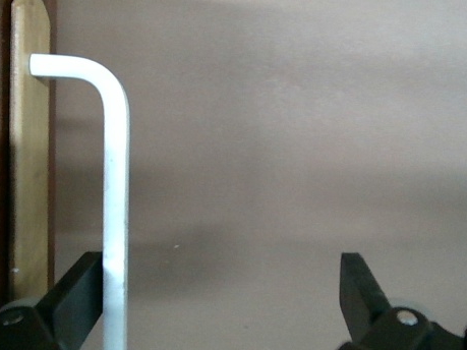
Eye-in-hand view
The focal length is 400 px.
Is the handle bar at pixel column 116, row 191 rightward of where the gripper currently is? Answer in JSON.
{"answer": false}

